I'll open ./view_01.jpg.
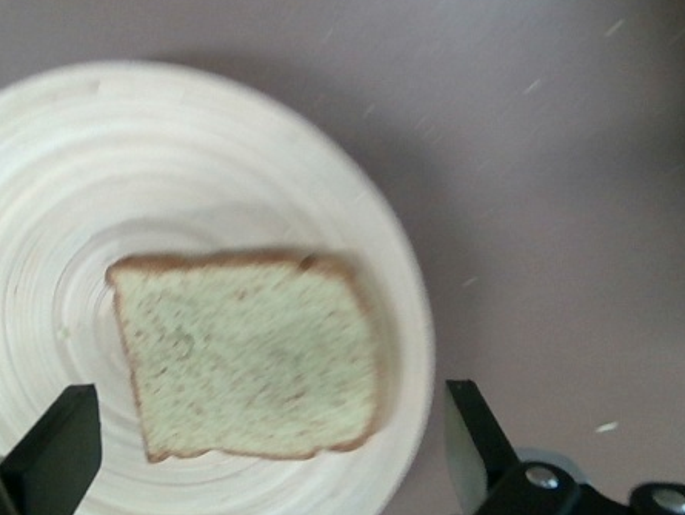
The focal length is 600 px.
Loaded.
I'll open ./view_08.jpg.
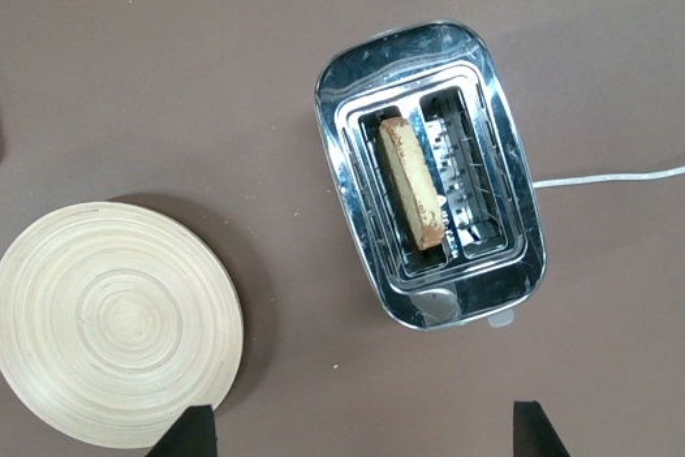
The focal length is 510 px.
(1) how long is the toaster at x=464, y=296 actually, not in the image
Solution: 24.5 centimetres
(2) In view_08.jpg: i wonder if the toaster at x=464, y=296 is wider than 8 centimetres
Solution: Yes
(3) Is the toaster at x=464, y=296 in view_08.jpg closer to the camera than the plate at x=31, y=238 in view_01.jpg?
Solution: No
